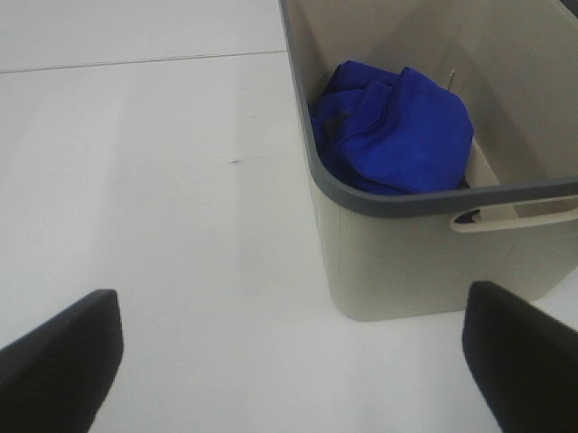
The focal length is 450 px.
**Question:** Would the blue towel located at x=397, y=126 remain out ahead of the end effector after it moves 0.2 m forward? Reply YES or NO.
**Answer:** YES.

